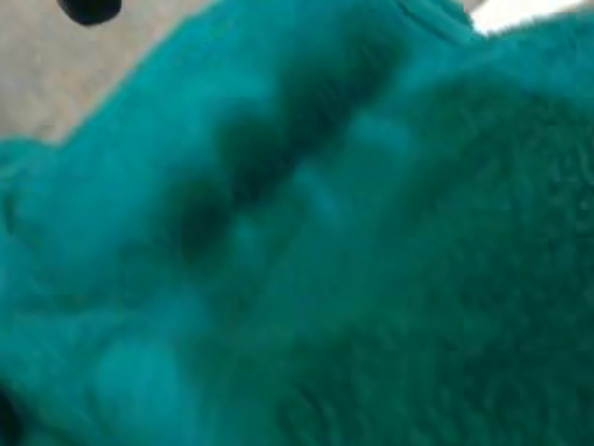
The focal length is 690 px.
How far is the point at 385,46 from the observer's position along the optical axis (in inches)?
8.44

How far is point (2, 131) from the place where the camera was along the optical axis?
0.468m

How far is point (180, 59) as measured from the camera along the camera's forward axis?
234mm

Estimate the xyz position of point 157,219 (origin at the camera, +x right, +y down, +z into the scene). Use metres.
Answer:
(-0.037, -0.001, 0.191)

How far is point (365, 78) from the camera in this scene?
211mm

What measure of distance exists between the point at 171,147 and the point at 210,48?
4.5cm

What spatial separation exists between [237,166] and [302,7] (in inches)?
2.25

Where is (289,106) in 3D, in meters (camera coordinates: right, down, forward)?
(-0.002, -0.035, 0.204)

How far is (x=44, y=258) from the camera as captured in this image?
189 millimetres

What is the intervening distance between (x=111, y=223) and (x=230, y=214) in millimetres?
32

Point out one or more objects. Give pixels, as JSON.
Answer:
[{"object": "green towel", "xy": [314, 314]}]

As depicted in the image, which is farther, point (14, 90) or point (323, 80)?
point (14, 90)

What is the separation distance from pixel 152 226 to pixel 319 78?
6.6 centimetres

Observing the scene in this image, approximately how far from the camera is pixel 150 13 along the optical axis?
0.464m

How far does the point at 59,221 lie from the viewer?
0.655ft

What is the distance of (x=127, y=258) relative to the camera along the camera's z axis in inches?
7.30
